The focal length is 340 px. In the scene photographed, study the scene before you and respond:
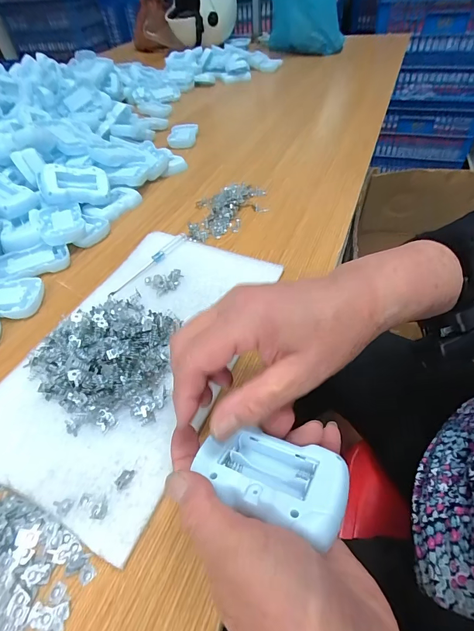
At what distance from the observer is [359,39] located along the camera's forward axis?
1000 mm

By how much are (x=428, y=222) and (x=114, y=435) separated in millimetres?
1263

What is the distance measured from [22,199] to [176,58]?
0.752 m

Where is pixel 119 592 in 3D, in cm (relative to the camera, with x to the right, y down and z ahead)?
(-7.1, 16.7, 20.8)

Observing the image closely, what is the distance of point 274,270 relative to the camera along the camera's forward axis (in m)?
0.398

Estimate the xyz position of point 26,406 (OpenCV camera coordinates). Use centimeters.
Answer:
(-17.8, 7.7, 29.0)

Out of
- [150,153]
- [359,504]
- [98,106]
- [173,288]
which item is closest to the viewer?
[173,288]

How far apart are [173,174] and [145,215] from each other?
0.396 ft

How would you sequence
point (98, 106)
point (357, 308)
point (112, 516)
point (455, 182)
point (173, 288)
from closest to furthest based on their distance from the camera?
1. point (357, 308)
2. point (112, 516)
3. point (173, 288)
4. point (98, 106)
5. point (455, 182)

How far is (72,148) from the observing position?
0.540m

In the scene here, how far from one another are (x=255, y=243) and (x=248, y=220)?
0.170 feet

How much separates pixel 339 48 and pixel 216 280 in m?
1.109

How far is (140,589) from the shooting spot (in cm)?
20.8

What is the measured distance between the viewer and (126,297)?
370 mm

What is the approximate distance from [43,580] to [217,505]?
0.137 m

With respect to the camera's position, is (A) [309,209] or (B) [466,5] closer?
(A) [309,209]

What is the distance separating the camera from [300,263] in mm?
424

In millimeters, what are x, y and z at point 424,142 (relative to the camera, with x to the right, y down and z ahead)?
(979, -906, 1798)

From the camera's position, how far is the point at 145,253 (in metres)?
0.419

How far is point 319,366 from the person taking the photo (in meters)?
0.197

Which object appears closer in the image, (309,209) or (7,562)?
(7,562)

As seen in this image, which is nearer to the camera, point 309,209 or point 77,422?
point 77,422

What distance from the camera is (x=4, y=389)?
30.3cm
